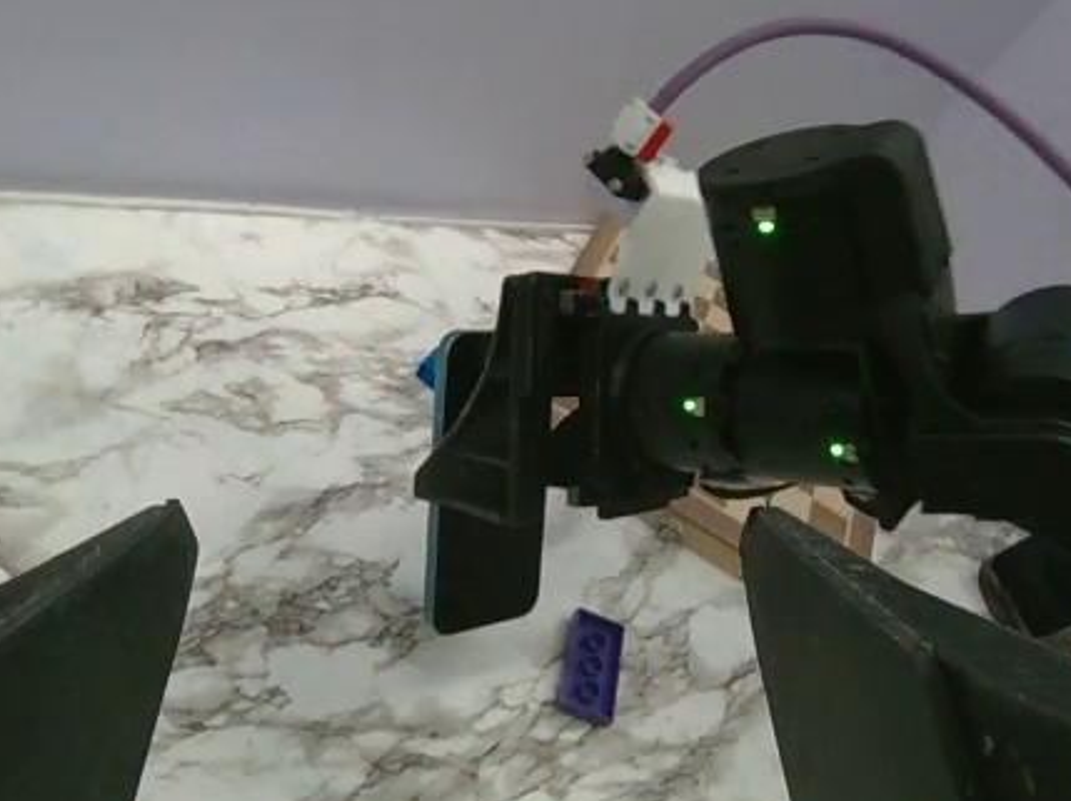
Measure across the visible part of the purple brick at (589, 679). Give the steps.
True span ≈ 6.3 cm
Edges: (584, 720), (599, 616)
Apparent span = √((599 − 584)² + (720 − 616)²) = 105 px
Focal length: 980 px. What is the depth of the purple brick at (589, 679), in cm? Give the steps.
Distance = focal length × true span / apparent span = 980 × 6.3 / 105 = 58.8 cm
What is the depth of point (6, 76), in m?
0.563
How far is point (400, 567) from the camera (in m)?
0.564
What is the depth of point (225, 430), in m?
0.574
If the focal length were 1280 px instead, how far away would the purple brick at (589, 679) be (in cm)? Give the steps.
Distance = focal length × true span / apparent span = 1280 × 6.3 / 105 = 76.8 cm
